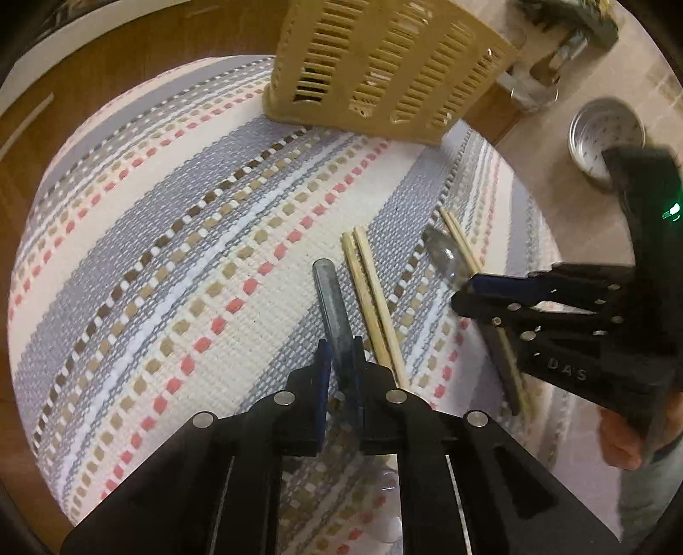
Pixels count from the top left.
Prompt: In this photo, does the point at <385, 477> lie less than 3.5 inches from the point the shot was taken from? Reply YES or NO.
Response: NO

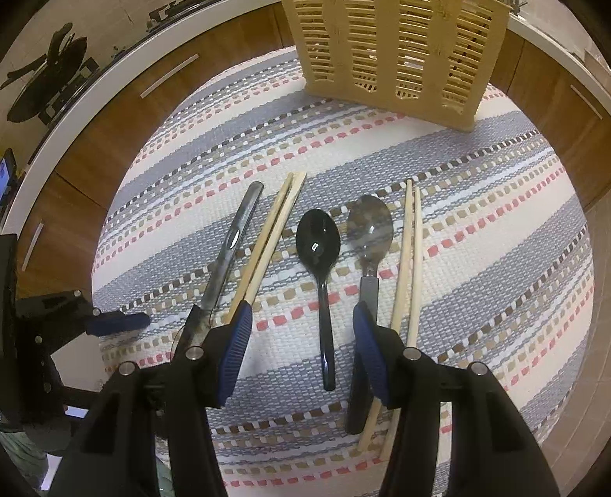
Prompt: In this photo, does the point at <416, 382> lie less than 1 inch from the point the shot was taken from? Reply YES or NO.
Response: NO

